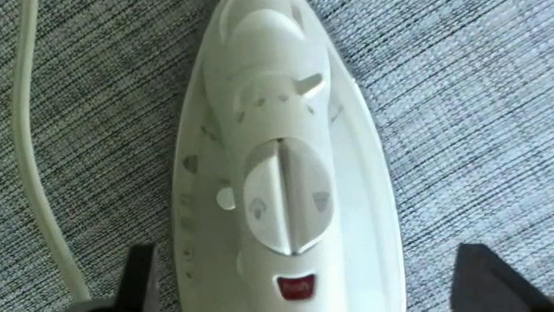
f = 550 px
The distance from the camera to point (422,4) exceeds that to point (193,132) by 42mm.
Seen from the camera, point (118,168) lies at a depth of 284mm.
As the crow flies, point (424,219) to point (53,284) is 205mm.
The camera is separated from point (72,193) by 285mm.
